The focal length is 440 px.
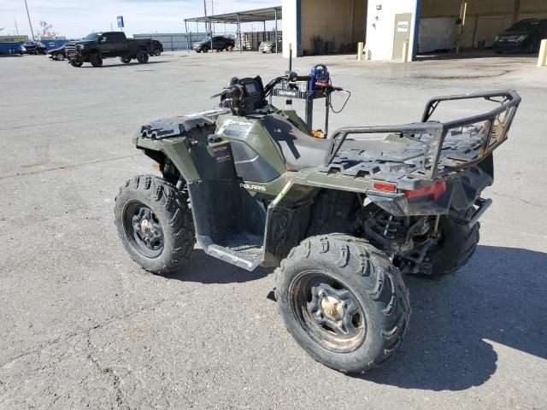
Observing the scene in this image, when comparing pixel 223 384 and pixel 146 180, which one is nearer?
pixel 223 384

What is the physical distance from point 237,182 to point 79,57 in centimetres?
2874

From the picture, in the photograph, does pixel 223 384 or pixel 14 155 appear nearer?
pixel 223 384

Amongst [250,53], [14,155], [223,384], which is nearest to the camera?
[223,384]

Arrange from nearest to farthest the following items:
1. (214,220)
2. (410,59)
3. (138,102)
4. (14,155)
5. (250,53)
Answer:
1. (214,220)
2. (14,155)
3. (138,102)
4. (410,59)
5. (250,53)

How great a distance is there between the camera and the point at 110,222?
5.09m

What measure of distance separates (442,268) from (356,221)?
1026 millimetres

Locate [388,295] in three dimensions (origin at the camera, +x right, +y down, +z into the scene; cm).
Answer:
(62, 49, 236)

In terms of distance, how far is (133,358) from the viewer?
2881mm

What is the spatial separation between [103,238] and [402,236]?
320 centimetres

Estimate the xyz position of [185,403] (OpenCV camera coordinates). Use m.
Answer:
(-0.50, 1.14, 2.51)

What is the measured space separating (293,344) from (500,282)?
1.90 metres

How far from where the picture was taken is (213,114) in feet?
12.4

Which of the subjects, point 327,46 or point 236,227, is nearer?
point 236,227

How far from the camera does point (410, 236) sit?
2.88 meters

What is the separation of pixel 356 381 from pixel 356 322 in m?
0.34

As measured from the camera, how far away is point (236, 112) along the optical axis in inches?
136

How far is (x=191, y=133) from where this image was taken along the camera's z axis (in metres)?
3.50

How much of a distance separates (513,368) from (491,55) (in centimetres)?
3038

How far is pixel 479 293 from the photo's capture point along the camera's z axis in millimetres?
3518

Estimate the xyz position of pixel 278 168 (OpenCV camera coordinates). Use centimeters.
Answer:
(3, -27, 321)

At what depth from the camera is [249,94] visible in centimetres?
356

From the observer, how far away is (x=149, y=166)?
7.18m
